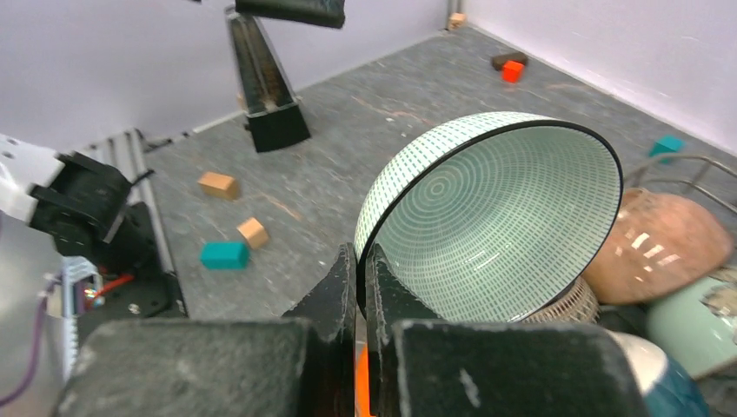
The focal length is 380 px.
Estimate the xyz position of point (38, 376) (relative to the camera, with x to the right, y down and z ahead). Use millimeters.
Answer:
(-349, 178, 397)

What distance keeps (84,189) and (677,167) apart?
713mm

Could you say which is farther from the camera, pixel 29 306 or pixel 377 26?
pixel 377 26

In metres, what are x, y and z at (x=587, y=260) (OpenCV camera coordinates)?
(0.099, 0.023, 0.167)

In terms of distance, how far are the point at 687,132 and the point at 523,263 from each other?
1.801ft

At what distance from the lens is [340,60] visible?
0.805 m

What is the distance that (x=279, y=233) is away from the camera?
1.619ft

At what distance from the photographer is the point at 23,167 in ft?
1.159

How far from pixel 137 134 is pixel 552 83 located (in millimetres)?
741

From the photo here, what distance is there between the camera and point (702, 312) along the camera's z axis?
0.270 m

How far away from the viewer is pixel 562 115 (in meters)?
0.587

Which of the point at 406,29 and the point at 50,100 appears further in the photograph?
the point at 406,29

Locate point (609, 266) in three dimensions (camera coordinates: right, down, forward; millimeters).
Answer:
(206, 48, 315)

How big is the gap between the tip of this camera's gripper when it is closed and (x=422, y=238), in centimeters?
4.0

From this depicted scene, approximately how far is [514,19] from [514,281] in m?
0.729

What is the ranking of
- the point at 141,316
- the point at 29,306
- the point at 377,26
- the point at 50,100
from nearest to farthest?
the point at 141,316 < the point at 29,306 < the point at 50,100 < the point at 377,26

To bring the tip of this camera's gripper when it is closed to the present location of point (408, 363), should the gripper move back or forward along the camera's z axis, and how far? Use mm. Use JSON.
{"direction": "back", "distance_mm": 117}

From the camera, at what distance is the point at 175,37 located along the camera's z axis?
0.625 meters

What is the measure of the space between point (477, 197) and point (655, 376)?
0.610 feet

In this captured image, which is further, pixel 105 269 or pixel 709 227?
pixel 105 269

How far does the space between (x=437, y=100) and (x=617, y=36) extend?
0.293 m

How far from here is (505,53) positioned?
727 mm

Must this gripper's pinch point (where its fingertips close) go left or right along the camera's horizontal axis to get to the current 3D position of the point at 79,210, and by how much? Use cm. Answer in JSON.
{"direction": "left", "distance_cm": 28.1}

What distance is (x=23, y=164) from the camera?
355mm

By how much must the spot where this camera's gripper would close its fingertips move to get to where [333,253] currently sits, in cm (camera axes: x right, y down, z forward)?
(-3.9, 3.7, 31.4)

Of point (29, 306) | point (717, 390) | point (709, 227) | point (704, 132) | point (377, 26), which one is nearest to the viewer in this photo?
point (709, 227)

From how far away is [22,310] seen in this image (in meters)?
0.452
